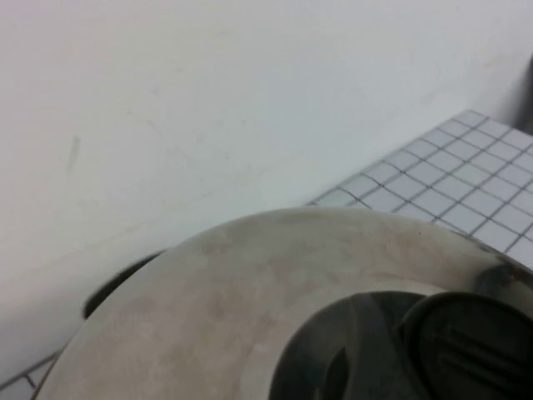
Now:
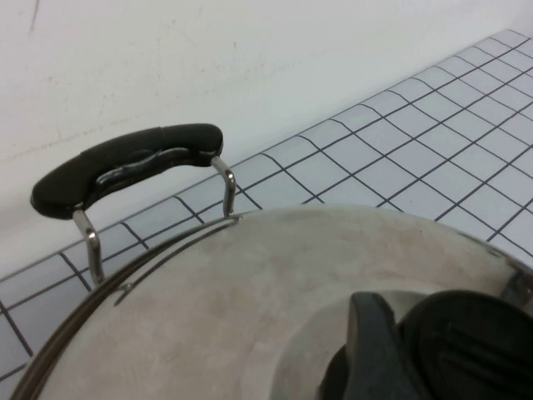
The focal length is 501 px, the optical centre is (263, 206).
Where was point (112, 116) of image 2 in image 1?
[127, 226]
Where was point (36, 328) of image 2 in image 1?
out of view
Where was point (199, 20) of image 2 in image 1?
[196, 146]
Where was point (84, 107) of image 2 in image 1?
[105, 222]
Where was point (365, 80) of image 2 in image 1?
[339, 170]
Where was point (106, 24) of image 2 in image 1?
[123, 160]
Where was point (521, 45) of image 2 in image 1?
[479, 124]
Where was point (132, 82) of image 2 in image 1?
[143, 198]
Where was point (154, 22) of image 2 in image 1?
[160, 152]
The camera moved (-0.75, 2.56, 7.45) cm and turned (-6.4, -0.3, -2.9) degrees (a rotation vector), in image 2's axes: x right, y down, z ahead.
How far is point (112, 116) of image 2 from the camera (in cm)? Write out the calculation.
Same point in image 1: (127, 226)
Lens distortion: small
With the camera's turn undone = (127, 226) rotated by (6.4, 0.3, 2.9) degrees = (130, 163)
Disparity in y = 163 - 116 = 47 px
Pixels from centre = 163 - 206 = -43 px
Depth = (focal length * move down - pixels from centre * move ahead) / disparity = (501 * 2.56 - (-43) * 7.45) / 47 = (1282.56 - (-320.35)) / 47 = 1602.91 / 47 = 34.1 cm
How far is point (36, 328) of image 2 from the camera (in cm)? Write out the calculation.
Same point in image 1: out of view, so can't triangulate
Depth ≈ 30.5 cm
